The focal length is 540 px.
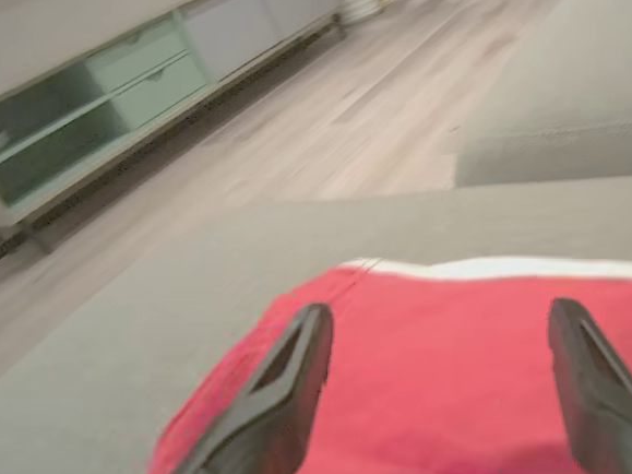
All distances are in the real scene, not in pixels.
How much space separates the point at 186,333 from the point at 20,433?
113mm

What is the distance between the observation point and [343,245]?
364mm

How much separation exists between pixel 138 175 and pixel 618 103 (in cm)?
226.7

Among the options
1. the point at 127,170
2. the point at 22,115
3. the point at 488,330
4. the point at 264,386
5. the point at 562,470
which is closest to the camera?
the point at 264,386

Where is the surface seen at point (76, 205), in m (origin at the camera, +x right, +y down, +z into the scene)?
(-0.965, -0.120, 2.485)

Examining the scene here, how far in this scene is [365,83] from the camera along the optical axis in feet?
7.178

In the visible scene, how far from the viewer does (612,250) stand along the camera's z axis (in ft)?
0.750

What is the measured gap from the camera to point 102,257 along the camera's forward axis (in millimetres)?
1781

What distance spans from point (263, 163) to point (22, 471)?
1610mm

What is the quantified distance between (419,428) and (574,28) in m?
0.569

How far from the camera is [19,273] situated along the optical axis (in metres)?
2.023

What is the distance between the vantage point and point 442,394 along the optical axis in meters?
0.147

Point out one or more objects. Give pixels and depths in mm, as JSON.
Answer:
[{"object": "garment", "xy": [442, 428], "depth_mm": 135}, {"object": "TV stand", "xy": [117, 103], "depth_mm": 2242}]

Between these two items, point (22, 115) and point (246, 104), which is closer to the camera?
point (22, 115)

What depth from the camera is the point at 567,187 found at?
0.308 metres

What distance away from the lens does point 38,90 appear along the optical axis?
2.155 m

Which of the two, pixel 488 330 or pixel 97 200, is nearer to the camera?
pixel 488 330

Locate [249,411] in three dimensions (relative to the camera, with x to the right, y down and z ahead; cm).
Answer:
(-1.0, 2.6, 8.3)
